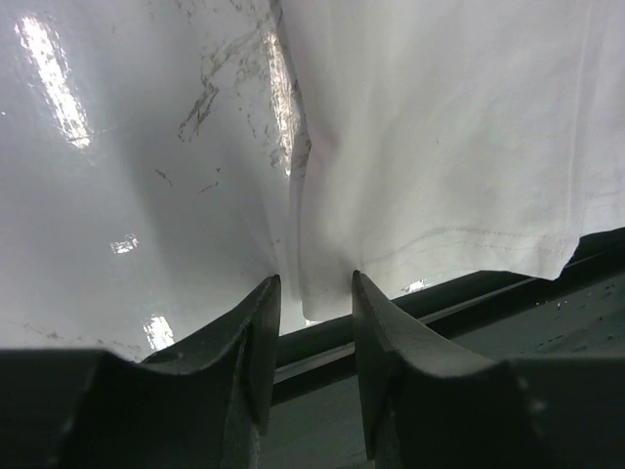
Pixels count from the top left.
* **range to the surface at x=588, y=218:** 18.7 cm.
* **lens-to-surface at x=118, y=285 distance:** 12.8 cm.
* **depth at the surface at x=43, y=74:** 9.6 cm.
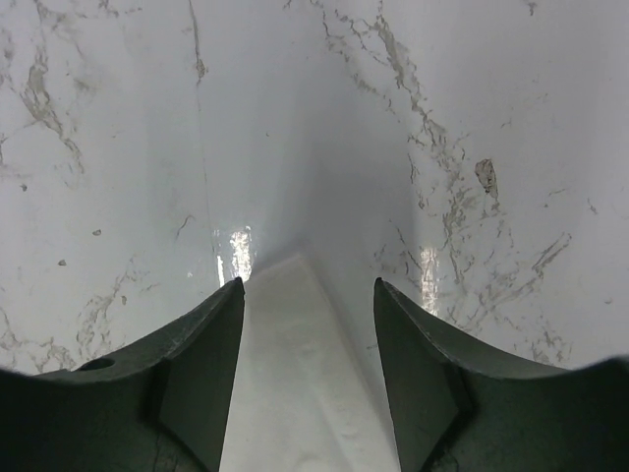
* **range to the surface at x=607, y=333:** 14.9 cm.
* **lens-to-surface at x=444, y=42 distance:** 14.3 cm.
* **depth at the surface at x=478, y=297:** 15.3 cm.
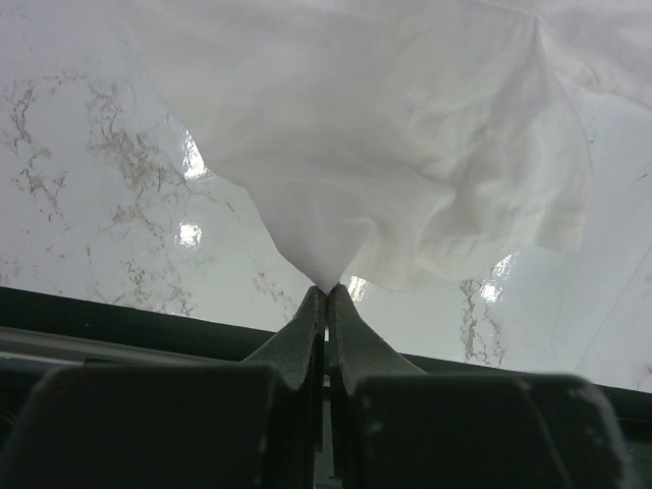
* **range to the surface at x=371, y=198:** 18.3 cm.
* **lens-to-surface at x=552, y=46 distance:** 16.5 cm.
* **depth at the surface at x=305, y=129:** 17.0 cm.
